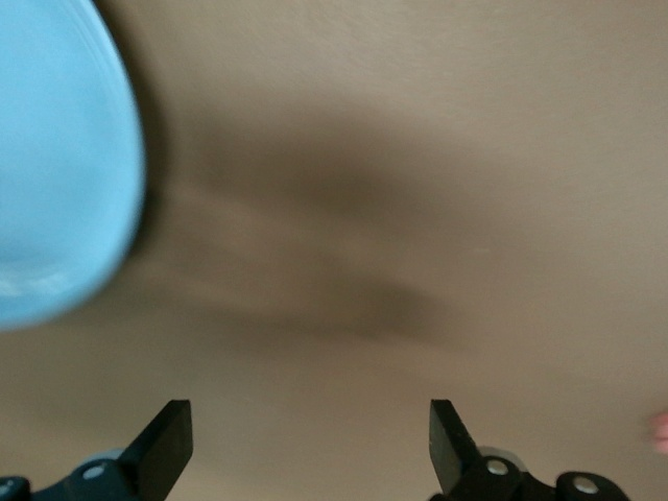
Question: If you measured from the camera, would the surface at <162, 338> or the blue plate seen at <52, 158> be closer? Answer in a sentence.
Answer: Pretty sure it's the blue plate seen at <52, 158>.

Question: Give the depth of the surface at <549, 144> relative to the camera. Answer in a sentence.
Answer: It's about 7.6 inches away.

Question: What's the depth of the surface at <283, 152> in this frame? Answer in a sentence.
Answer: The depth is 7.6 inches.

